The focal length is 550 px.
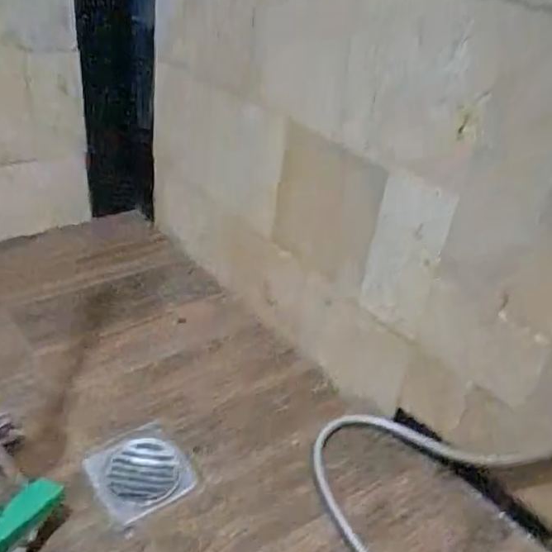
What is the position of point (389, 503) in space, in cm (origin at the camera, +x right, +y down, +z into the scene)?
(13.8, 27.7, 67.0)

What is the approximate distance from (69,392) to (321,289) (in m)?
0.395

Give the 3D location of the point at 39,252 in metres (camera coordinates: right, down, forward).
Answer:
(-0.443, -0.044, 1.034)

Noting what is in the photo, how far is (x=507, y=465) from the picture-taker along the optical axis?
0.637 metres

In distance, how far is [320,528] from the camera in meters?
0.625

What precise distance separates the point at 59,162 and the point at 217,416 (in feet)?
2.295

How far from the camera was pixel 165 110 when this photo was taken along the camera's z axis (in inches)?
47.43

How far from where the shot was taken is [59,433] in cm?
71.4

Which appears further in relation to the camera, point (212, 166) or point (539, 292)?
point (212, 166)

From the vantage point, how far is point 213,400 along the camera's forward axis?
2.660ft

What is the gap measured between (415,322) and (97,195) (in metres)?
0.821

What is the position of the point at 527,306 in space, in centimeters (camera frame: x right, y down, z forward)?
(26.9, 3.2, 59.3)

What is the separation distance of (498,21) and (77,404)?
0.681 meters

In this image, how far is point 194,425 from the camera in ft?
2.519

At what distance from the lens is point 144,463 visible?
0.702 m

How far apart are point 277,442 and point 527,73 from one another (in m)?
0.528

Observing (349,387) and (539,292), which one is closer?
(539,292)

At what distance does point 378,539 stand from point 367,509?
38 mm

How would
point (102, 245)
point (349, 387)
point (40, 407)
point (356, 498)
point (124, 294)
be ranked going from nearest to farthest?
1. point (356, 498)
2. point (40, 407)
3. point (349, 387)
4. point (124, 294)
5. point (102, 245)

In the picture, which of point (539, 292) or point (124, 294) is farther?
point (124, 294)

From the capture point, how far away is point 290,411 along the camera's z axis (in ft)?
2.627

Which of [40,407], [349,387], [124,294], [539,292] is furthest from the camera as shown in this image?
[124,294]

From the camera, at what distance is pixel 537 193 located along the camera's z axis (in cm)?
55.5
